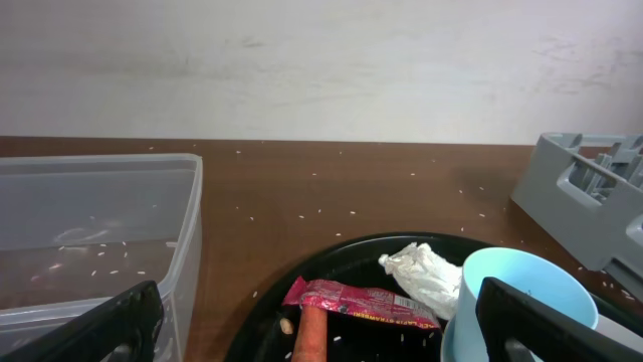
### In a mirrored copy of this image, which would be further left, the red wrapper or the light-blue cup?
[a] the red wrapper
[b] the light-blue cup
[b]

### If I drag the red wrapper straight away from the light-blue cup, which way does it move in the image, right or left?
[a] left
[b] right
[a]

